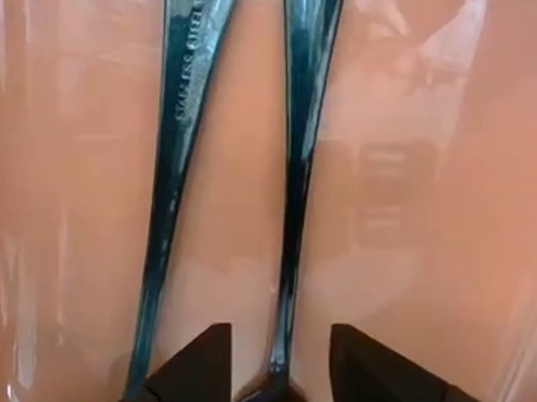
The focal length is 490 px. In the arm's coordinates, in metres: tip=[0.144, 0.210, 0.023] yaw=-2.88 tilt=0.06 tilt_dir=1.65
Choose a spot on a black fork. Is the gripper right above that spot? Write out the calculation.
Black fork: pixel (292, 214)
Where the gripper would land: (276, 295)
Offset right in the image ≈ 0.004 m
Offset up in the image ≈ 0.022 m
Image right, in the arm's axes = (cos(yaw), sin(yaw)) = (cos(-2.88), sin(-2.88)) = (-0.966, -0.259)
Image up, in the arm's axes = (-sin(yaw), cos(yaw)) = (0.259, -0.966)
Move = offset right × image right + offset up × image up = 0.004 × (-0.966, -0.259) + 0.022 × (0.259, -0.966) = (0.002, -0.022) m
Target = tip + move = (0.144, 0.210) + (0.002, -0.022) = (0.146, 0.188) m
Distance to move = √(0.002² + (-0.022)²) = 0.022 m
Lined up (within 0.02 m)? 0.022 ≥ 0.02, so no
